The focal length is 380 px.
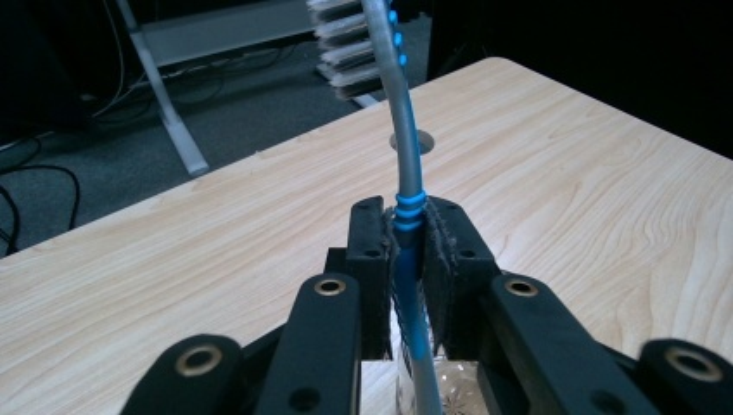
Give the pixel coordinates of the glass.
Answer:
(458, 395)

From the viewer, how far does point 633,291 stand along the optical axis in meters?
0.29

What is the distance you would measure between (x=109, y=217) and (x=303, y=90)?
1476 millimetres

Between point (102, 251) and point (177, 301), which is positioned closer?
point (177, 301)

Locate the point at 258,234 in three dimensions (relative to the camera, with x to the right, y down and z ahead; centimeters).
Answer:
(-9.4, 2.3, 32.5)

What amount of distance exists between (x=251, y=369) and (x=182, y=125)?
1.61 metres

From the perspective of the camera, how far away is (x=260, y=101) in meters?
1.64

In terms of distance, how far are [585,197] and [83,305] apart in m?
0.43

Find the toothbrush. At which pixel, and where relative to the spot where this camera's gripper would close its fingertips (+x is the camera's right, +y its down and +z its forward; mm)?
(407, 260), offset (1, 7, -13)

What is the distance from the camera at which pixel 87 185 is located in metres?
1.29

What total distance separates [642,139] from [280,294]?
42.5cm

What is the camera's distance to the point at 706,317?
274mm

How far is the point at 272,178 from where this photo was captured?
1.222ft

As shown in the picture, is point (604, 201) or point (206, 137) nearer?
point (604, 201)

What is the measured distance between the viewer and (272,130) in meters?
1.50

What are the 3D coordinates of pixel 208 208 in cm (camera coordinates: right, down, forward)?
(-14.6, 0.0, 34.4)

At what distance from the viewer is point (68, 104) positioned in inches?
47.84

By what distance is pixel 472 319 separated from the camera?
8.0cm

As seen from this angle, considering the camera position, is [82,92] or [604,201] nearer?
[604,201]
